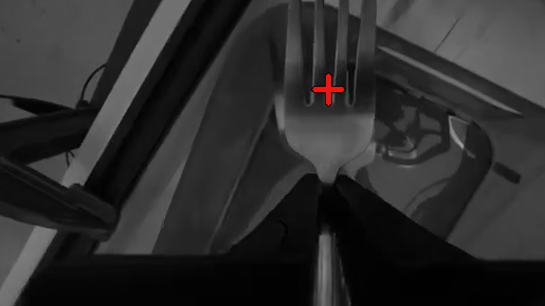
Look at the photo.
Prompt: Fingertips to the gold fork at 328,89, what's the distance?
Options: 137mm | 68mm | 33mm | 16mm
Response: 33mm

